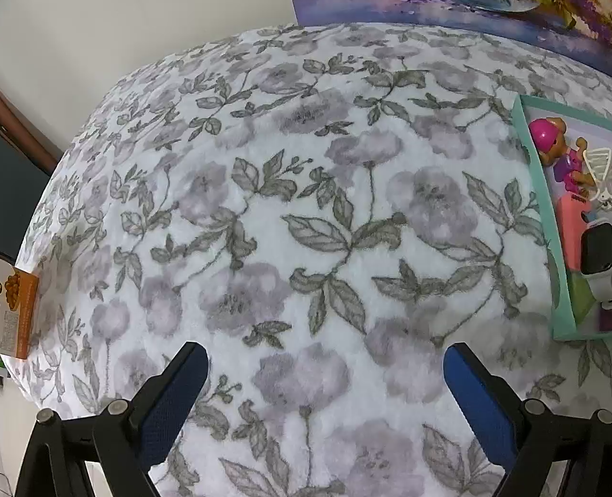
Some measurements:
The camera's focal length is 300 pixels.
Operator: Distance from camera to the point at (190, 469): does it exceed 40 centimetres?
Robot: no
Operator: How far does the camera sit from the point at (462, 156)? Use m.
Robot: approximately 0.225 metres
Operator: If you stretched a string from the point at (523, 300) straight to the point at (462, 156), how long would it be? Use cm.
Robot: approximately 13.4 centimetres
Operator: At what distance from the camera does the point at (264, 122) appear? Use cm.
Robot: approximately 28.1 centimetres
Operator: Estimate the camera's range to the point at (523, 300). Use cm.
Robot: approximately 16.7 centimetres
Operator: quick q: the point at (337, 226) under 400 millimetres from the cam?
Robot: yes
